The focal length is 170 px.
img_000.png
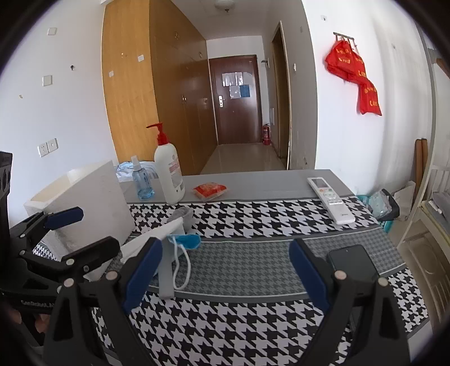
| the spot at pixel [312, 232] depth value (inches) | 11 |
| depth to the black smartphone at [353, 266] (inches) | 7 |
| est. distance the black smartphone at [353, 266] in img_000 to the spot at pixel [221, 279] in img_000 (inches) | 8 |
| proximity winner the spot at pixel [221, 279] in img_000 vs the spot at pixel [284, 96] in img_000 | spot at pixel [221, 279] in img_000 |
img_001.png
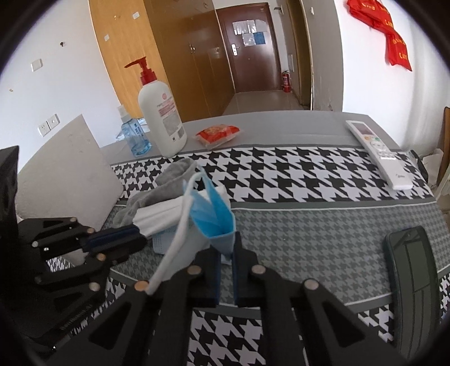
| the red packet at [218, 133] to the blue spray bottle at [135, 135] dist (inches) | 8 |
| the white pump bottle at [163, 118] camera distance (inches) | 10 |
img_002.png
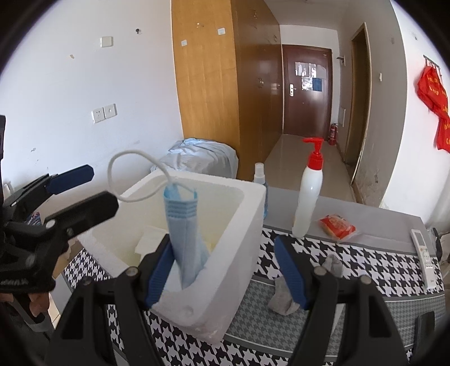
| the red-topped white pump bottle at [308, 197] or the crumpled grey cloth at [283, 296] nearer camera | crumpled grey cloth |
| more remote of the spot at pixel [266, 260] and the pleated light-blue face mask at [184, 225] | spot at pixel [266, 260] |
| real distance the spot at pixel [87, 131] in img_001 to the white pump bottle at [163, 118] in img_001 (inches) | 5 |
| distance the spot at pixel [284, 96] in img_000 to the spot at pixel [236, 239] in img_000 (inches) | 102 |
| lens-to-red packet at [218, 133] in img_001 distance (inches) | 11 |
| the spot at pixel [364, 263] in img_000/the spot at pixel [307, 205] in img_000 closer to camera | spot at pixel [364, 263] in img_000 |
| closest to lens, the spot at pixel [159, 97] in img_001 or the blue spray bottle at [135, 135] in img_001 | spot at pixel [159, 97] in img_001 |
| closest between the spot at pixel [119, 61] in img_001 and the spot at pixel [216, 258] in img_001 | spot at pixel [216, 258] in img_001 |
